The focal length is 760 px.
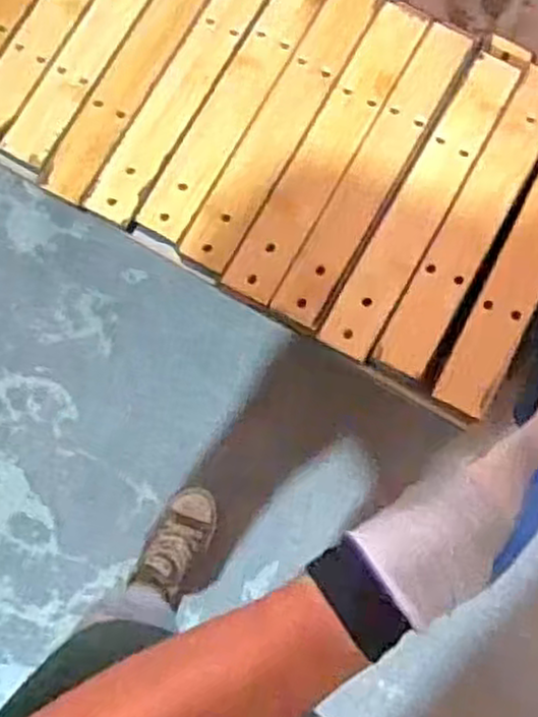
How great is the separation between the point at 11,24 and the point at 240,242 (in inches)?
7.21

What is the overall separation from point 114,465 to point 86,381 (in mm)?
160

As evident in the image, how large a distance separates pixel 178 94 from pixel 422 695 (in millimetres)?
1179

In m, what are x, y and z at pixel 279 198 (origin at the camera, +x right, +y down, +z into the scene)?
(0.006, -0.086, 0.401)

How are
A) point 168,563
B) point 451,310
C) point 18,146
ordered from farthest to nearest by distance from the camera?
1. point 168,563
2. point 18,146
3. point 451,310

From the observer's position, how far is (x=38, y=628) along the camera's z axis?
4.493 ft

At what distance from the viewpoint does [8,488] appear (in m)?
1.420

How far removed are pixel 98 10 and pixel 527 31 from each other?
0.324 m

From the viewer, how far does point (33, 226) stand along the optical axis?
147.5 centimetres

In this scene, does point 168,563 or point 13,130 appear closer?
point 13,130

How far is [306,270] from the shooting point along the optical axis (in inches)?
15.57

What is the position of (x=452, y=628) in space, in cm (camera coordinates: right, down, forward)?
(31.3, 45.4, 130.3)

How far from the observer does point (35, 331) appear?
1.415 meters

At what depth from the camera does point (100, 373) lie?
4.650ft

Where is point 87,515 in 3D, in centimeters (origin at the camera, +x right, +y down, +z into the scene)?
(-31.8, 27.4, 140.0)

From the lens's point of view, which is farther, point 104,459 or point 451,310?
point 104,459

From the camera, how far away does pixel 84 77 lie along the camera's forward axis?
1.384 ft

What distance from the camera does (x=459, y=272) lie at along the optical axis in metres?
0.385

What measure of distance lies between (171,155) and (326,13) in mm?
118

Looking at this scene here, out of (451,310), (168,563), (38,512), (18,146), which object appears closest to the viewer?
(451,310)

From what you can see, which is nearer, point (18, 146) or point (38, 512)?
point (18, 146)

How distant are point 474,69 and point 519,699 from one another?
1.159 m

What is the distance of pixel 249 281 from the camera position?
15.65 inches
